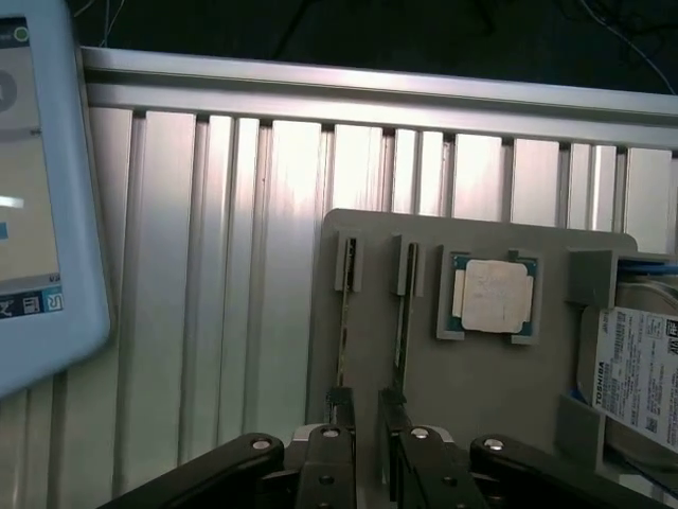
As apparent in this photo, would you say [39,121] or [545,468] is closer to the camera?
[545,468]

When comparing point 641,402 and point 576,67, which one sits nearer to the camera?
point 641,402

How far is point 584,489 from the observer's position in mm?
81

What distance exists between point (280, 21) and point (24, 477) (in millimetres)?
1123

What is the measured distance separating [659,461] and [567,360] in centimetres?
7.7

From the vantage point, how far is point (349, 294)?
260mm

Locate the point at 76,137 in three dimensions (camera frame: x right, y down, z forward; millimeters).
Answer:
(-145, -68, 229)

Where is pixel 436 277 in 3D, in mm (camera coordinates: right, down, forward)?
(62, 11, 260)

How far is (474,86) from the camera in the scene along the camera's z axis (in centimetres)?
27.2

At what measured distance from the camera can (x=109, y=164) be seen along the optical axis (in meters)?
0.26

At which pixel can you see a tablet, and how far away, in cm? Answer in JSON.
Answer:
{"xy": [43, 191], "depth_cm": 22.6}

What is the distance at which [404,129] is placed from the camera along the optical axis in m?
0.27

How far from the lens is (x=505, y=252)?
265 millimetres

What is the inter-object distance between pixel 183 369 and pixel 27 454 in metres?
0.11

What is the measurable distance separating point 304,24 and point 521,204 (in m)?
1.01

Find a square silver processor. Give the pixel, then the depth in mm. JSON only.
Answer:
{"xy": [494, 295], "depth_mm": 252}

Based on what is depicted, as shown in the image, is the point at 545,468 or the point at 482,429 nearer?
the point at 545,468

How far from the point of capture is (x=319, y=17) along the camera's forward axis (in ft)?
3.56

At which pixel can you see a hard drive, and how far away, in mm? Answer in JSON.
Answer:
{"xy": [635, 370], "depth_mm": 214}

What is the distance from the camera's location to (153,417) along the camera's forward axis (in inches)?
10.15
